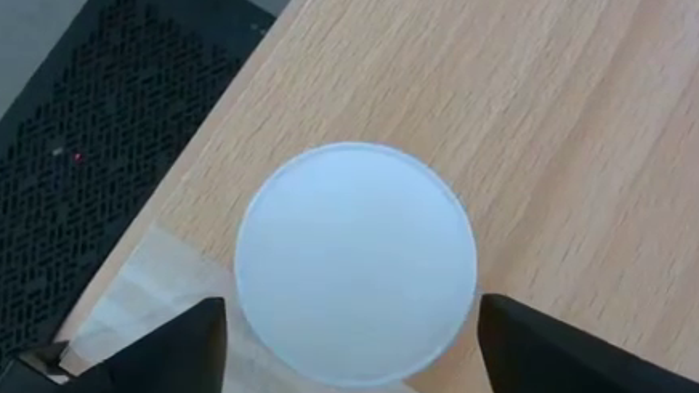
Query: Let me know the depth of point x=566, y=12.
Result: Roughly 7.2 in
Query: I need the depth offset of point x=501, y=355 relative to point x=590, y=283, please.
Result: Roughly -2.8 in
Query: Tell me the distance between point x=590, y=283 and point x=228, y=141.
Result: Roughly 4.8 in
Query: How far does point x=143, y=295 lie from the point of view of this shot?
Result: Roughly 5.8 in
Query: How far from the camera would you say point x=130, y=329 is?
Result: Roughly 5.7 in
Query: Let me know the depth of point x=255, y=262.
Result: Roughly 3.6 in
